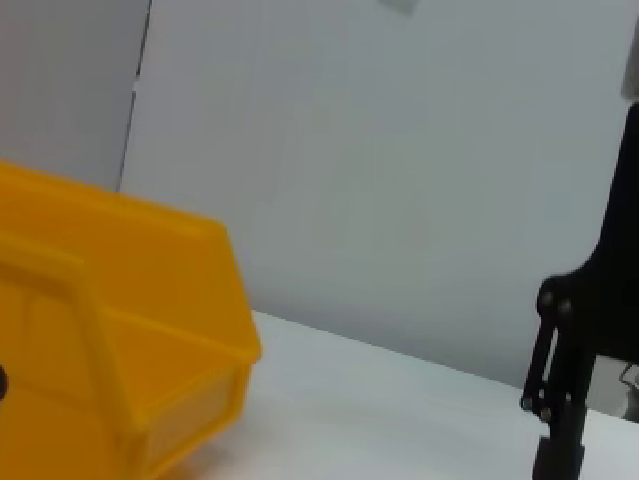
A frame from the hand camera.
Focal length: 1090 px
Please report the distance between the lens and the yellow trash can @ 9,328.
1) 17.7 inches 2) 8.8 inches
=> 1) 17.7 inches
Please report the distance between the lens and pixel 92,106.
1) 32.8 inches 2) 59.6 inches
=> 1) 32.8 inches
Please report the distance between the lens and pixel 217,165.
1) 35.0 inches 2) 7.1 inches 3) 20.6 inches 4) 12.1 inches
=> 1) 35.0 inches
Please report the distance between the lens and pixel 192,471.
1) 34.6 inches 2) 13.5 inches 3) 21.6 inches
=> 3) 21.6 inches
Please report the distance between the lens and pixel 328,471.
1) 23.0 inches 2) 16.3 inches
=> 1) 23.0 inches
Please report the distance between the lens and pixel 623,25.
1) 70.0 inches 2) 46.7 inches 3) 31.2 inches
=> 3) 31.2 inches
